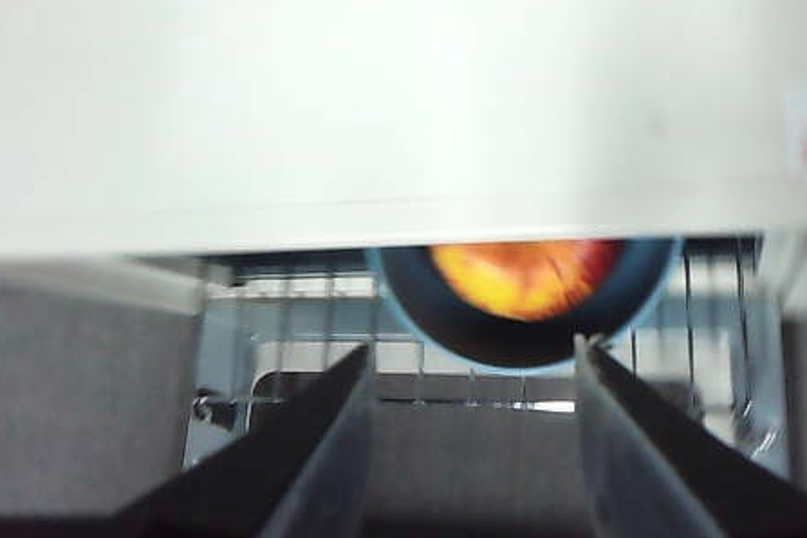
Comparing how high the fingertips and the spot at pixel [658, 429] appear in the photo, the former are higher.
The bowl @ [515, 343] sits 16.9 cm from the gripper's fingertips.
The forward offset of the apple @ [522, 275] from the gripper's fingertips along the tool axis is 14.3 cm.
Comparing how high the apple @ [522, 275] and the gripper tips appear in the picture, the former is higher.
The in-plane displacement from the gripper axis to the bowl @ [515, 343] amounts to 1.3 cm right and 8.4 cm down.
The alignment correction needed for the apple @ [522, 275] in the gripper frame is 1.5 cm right and 5.4 cm down.
